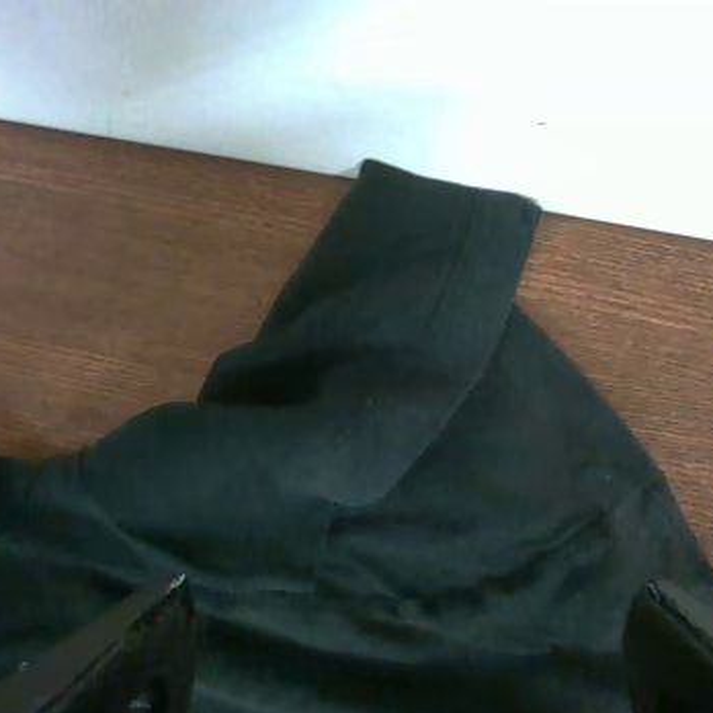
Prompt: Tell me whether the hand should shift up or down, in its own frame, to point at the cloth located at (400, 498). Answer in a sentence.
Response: In gripper coordinates, pointing straight at the cloth located at (400, 498) requires the gripper to move down.

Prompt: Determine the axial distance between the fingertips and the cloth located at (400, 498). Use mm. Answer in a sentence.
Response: The approach-axis offset between the TCP and the cloth located at (400, 498) is 115 millimetres.

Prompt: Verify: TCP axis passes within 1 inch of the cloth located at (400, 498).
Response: No.

